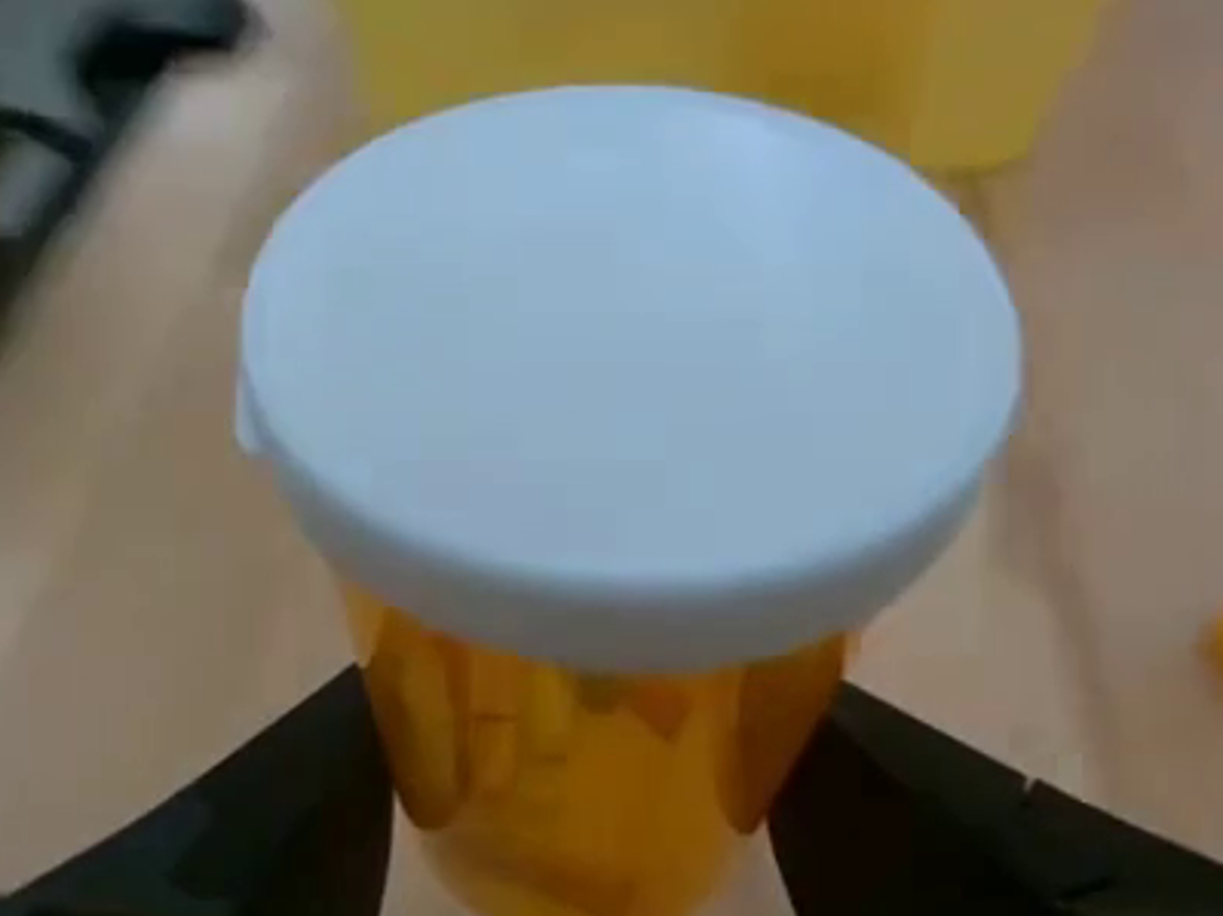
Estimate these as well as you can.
Looking at this photo, what's the depth of the white cap at <629, 384> (cm)? Return JSON. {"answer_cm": 5.4}
To pick up the white cap at <629, 384>, how wide is it across (cm)? Return JSON. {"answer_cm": 4.3}
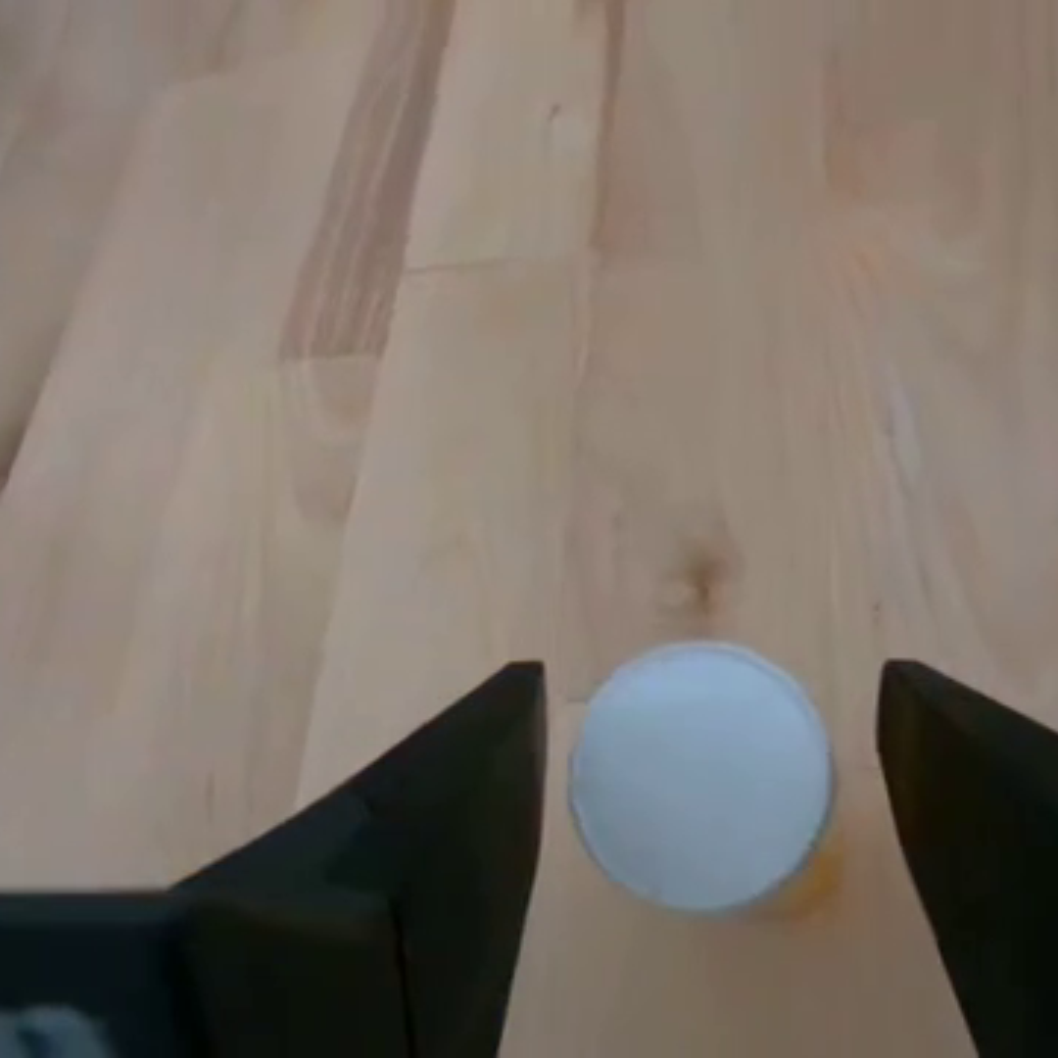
Looking at this photo, what's the depth of the white cap (cm)? Return JSON. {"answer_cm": 9.6}
